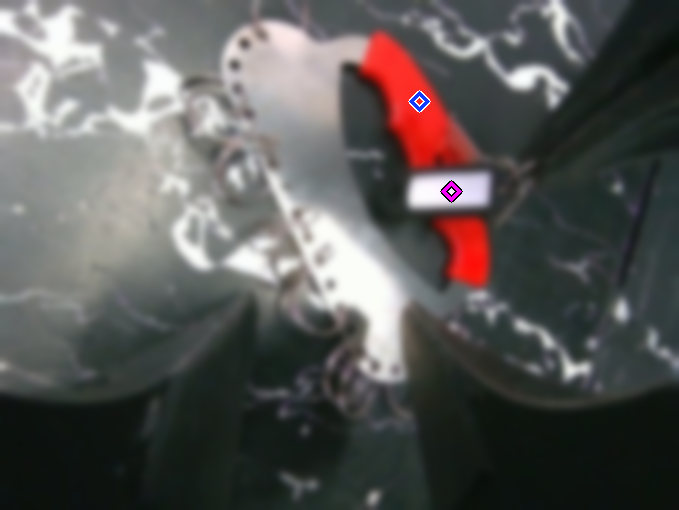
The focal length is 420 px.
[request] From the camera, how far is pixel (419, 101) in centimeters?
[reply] 17.9
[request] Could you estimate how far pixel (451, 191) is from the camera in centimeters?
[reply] 15.0
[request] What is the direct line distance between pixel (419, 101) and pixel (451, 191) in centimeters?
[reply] 5.3
